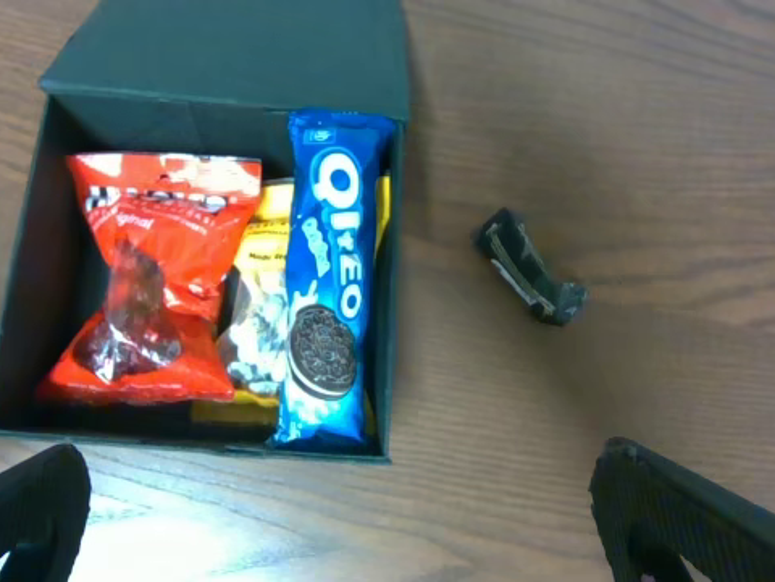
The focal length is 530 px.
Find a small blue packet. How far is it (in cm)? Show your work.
Pixel: (338, 139)
Endpoints: (323, 447), (342, 113)
Apparent size = sqrt((342 - 323)^2 + (447 - 113)^2) = 335 px
True size: about 17.2 cm
Depth = focal length * true size / apparent size = 530 * 17.2 / 335 = 27.2 cm
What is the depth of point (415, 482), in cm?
32.3
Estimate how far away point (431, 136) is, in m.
0.376
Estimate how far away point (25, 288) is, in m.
0.268
